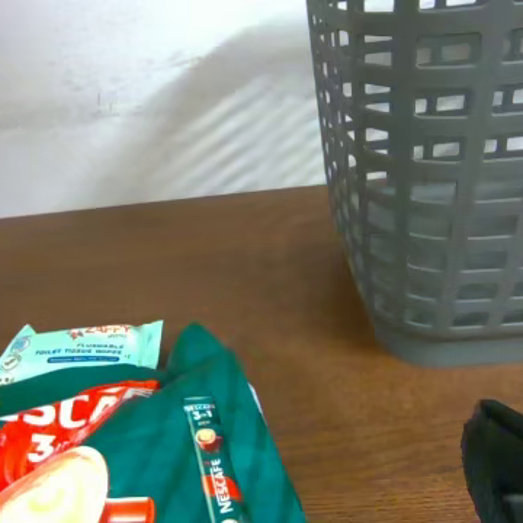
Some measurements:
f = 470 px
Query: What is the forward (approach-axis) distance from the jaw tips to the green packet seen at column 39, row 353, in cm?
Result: 19.4
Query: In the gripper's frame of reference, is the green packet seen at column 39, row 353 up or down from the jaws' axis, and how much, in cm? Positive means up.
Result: -12.8
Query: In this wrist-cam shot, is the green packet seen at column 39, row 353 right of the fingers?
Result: no
